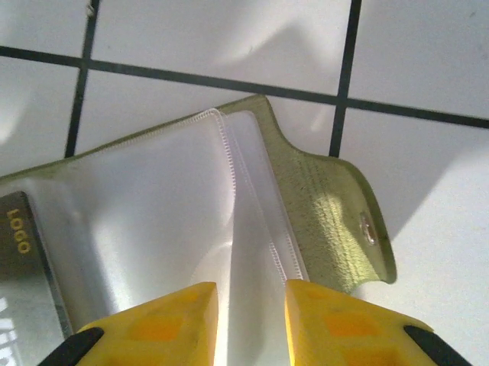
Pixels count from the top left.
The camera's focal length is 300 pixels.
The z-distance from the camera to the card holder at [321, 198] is 10.9 cm.
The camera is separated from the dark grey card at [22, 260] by 10.4 cm.
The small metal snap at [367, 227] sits 10.9 cm from the camera.
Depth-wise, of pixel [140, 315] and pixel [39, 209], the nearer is pixel [140, 315].
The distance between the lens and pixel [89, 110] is 11.5 cm.
